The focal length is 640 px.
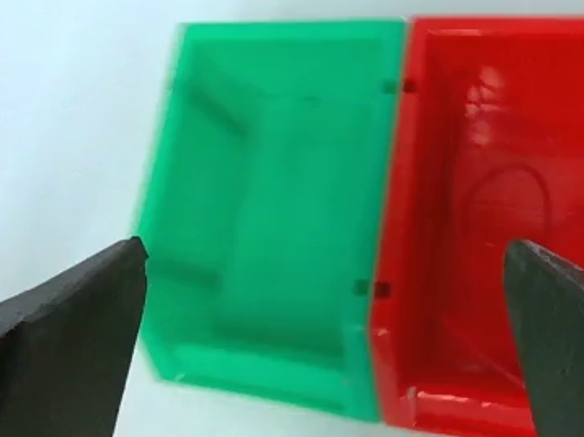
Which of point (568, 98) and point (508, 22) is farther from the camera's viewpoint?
point (568, 98)

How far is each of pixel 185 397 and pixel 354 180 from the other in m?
0.154

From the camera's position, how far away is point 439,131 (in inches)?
11.74

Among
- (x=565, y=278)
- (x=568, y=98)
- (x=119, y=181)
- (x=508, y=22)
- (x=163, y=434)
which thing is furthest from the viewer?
(x=119, y=181)

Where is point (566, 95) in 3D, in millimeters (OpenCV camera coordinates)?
(128, -58, 289)

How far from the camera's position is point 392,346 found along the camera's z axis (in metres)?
0.252

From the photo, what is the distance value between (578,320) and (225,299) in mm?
270

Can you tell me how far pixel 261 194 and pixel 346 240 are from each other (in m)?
0.059

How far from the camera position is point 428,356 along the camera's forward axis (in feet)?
0.992

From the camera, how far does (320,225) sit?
35.4cm

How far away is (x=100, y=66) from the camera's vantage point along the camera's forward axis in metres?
0.446

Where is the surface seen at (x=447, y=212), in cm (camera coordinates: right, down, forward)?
(8.0, -0.4, 32.6)

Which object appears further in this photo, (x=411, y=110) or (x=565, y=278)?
(x=411, y=110)

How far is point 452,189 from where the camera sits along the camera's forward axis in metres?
0.327

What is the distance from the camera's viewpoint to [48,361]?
0.333 feet

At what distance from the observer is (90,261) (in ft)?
0.418

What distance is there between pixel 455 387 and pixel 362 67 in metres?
0.154

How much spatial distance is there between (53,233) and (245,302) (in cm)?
15.1

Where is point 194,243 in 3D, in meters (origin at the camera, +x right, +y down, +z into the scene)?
(-0.052, 0.012, 0.337)

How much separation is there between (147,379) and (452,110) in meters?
0.228

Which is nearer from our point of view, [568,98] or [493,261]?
[568,98]

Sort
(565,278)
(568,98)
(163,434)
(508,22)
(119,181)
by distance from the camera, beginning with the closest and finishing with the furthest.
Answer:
(565,278) → (508,22) → (568,98) → (163,434) → (119,181)

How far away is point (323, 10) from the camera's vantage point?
391mm
